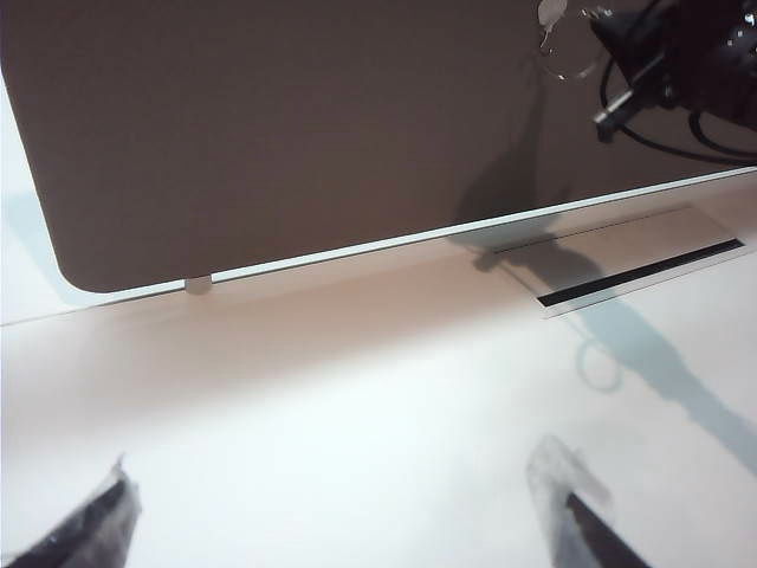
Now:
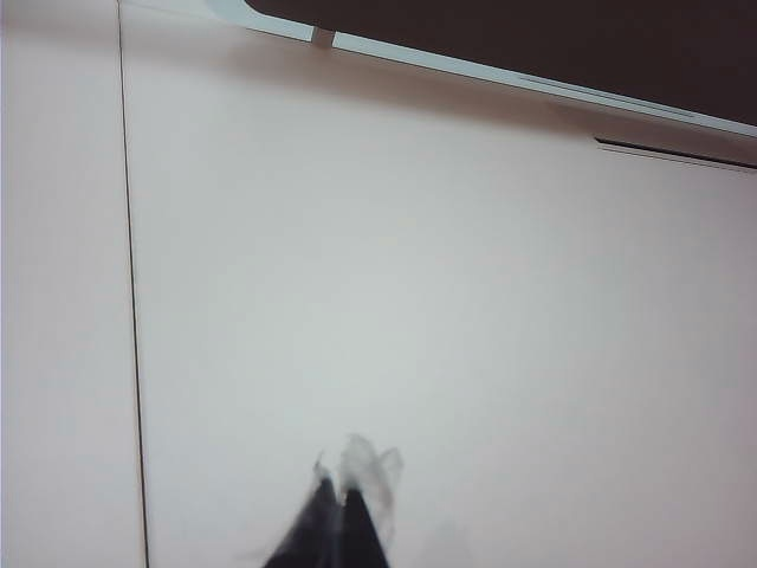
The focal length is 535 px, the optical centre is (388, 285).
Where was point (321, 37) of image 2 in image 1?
[195, 283]
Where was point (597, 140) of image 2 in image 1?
[541, 301]
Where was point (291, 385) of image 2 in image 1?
out of view
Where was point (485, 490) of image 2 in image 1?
out of view
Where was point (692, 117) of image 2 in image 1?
[647, 192]
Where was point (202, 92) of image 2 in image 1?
[32, 504]
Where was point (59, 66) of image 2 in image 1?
out of view
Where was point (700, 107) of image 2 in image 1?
[654, 183]
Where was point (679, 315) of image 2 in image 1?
out of view
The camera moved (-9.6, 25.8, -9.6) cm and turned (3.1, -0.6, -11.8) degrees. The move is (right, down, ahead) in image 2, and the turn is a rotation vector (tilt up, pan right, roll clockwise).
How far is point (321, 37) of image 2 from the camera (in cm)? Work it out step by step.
Match in image 1: (195, 283)
Lens distortion: small
Corrected for the turn = (195, 283) rotated by (-3.1, 0.6, 11.8) degrees = (203, 273)
Disparity in y = 273 - 37 = 236 px
Pixels from centre = 273 - 285 = -12 px
Depth = (focal length · move down - pixels from centre · move ahead) / disparity = (535 · 25.8 - (-12) · (-9.6)) / 236 = (13803 - 115.2) / 236 = 13687.8 / 236 = 58.0 cm
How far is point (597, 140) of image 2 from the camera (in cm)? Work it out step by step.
Match in image 1: (541, 301)
Lens distortion: small
Corrected for the turn = (541, 301) rotated by (-3.1, 0.6, 11.8) degrees = (538, 362)
Disparity in y = 362 - 140 = 222 px
Pixels from centre = 362 - 285 = 77 px
Depth = (focal length · move down - pixels from centre · move ahead) / disparity = (535 · 25.8 - 77 · (-9.6)) / 222 = (13803 - (-739.2)) / 222 = 14542.2 / 222 = 65.5 cm
